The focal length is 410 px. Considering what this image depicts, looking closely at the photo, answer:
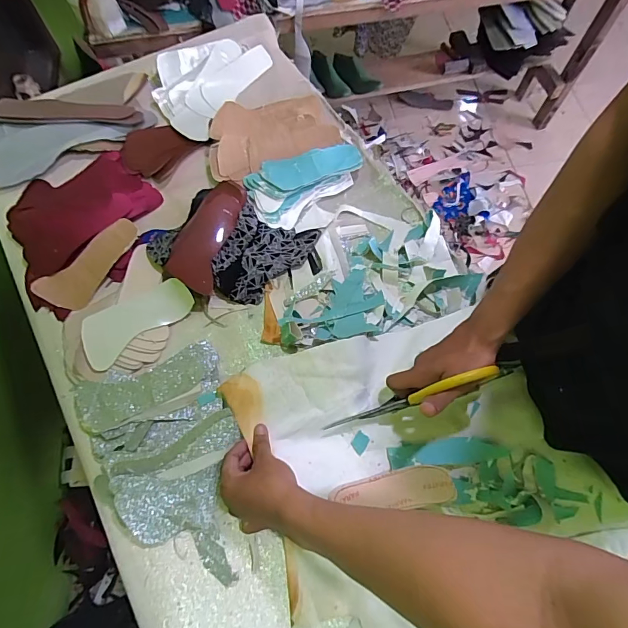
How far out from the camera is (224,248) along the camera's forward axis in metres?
0.632

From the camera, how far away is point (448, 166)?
1.688 metres

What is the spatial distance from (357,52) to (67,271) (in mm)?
1600

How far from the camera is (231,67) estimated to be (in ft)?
2.539

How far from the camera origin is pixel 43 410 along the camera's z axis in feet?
3.711

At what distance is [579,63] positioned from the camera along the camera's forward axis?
150.1 centimetres

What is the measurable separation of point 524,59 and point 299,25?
34.89 inches

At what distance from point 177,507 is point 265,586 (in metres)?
0.137

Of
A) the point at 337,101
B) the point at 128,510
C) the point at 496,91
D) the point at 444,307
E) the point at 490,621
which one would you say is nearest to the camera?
the point at 490,621

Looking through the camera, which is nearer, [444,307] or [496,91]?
[444,307]

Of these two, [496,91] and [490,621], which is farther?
[496,91]

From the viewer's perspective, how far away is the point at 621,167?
35.0cm

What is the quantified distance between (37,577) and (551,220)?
53.18 inches

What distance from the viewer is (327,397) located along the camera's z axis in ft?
1.730

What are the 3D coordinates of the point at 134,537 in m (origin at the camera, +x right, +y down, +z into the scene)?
(-0.212, 0.264, 0.485)

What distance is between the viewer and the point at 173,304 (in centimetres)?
59.4

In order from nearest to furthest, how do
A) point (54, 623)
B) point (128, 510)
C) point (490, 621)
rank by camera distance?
point (490, 621)
point (128, 510)
point (54, 623)

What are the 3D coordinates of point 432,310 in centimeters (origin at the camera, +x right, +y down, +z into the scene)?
(17.6, -0.5, 61.0)

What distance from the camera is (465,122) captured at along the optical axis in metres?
1.792

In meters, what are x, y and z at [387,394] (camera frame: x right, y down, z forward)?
(0.098, 0.106, 0.544)

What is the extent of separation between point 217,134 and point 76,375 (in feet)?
1.442

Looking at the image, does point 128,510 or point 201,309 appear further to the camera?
point 201,309

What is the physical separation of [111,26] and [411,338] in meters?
1.039
